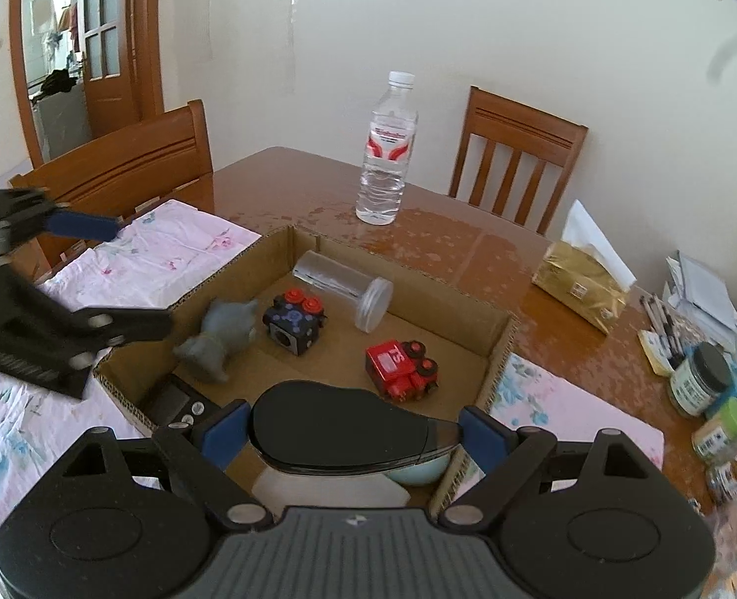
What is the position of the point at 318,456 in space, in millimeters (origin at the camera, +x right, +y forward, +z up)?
(-16, 114, -52)

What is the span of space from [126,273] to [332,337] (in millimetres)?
278

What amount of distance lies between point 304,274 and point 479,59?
102.4cm

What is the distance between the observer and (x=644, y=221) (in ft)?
3.11

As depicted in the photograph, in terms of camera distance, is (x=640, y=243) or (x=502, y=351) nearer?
(x=502, y=351)

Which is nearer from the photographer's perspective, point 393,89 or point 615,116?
point 393,89

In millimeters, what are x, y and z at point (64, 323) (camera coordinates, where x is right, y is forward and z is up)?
(-117, 106, -7)

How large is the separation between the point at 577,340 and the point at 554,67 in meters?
0.92

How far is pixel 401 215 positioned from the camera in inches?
21.75

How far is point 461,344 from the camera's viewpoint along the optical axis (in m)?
0.35

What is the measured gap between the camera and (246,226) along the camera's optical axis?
19.20 inches

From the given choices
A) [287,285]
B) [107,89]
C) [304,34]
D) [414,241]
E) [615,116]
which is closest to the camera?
[287,285]

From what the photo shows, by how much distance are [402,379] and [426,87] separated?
1114mm

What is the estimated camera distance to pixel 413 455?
12.2cm

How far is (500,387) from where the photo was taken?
334 mm

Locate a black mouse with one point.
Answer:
(344, 431)

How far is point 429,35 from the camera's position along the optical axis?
95.4cm

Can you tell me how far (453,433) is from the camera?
12.9 centimetres
